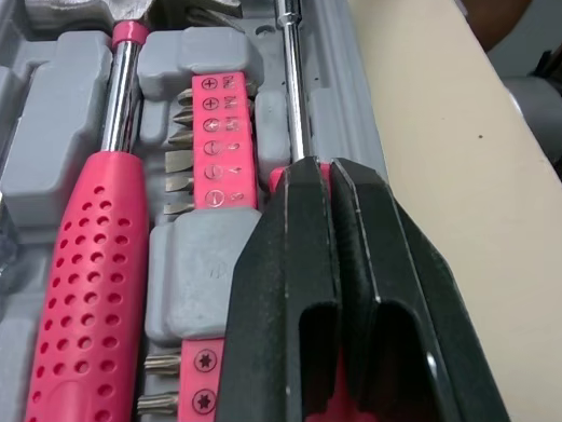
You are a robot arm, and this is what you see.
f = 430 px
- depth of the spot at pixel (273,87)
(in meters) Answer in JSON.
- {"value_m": 0.130}
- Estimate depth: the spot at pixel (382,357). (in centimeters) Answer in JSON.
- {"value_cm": 6.3}
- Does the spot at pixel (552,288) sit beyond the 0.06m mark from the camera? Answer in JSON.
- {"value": true}
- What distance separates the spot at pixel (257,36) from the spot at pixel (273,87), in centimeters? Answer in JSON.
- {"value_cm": 2.8}
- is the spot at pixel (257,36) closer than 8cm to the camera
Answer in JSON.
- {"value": false}
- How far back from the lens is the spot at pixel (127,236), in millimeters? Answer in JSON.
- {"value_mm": 99}
